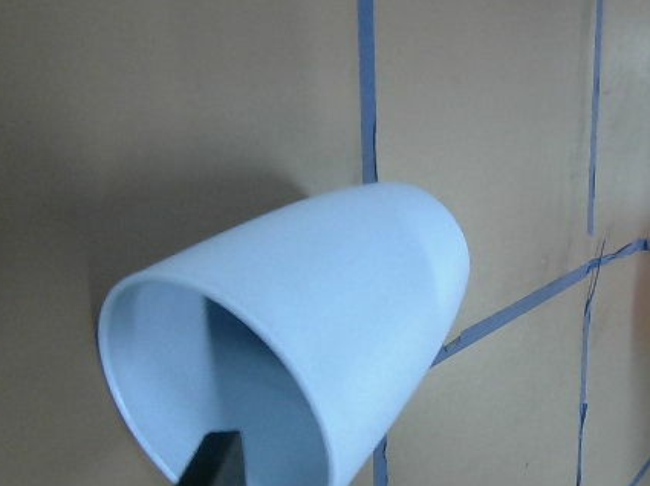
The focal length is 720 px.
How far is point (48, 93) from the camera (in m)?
0.18
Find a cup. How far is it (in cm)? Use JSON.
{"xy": [291, 332], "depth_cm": 16.5}
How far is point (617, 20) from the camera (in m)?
0.48
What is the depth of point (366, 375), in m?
0.18
